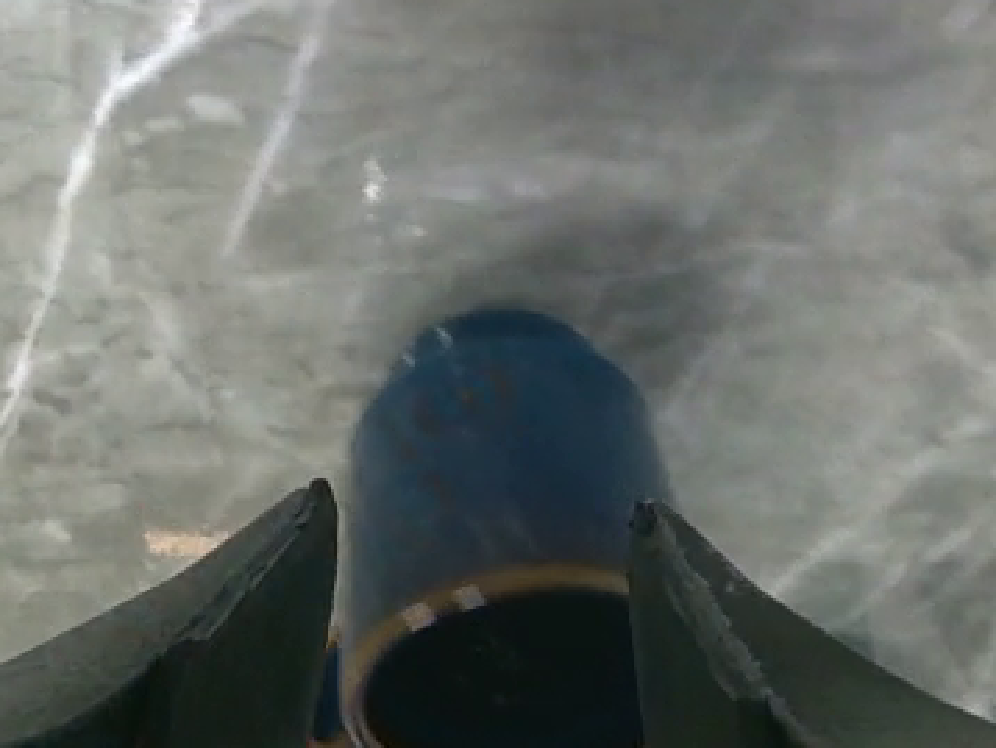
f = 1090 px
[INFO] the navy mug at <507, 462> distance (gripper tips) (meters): 0.035
